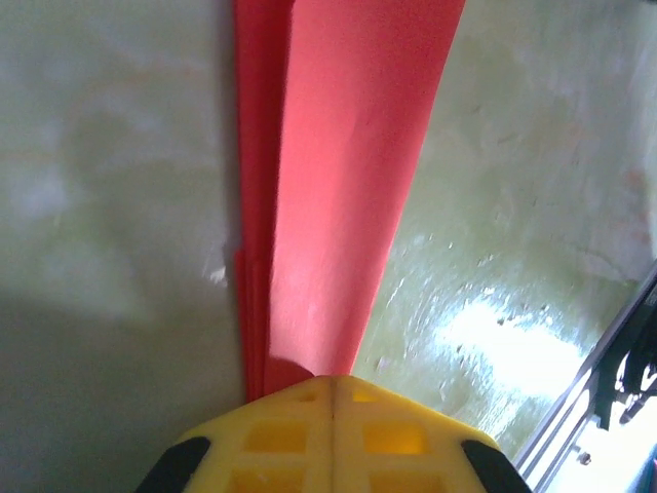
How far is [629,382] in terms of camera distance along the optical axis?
11.48 inches

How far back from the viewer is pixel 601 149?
0.181m

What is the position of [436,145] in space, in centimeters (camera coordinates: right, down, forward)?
(2.7, -2.6, 10.2)

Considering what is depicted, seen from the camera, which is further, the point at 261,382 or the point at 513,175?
the point at 513,175

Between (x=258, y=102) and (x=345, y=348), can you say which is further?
(x=345, y=348)

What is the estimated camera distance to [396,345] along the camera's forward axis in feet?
0.361

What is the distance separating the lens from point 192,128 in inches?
2.44

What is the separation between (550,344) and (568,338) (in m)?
0.025

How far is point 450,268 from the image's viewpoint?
0.391 ft

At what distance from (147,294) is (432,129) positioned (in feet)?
0.246

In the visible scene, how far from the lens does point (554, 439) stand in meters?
0.240

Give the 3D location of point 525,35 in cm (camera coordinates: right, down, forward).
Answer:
(5.8, -6.2, 11.8)

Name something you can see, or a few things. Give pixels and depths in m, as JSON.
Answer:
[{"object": "plane", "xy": [349, 185], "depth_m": 0.083}]

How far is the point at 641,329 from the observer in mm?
293

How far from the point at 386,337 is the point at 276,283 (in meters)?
0.043

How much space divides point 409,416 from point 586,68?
15.2 cm

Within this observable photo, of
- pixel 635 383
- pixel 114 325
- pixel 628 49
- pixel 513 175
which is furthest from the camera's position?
pixel 635 383

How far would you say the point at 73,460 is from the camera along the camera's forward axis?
0.061 metres
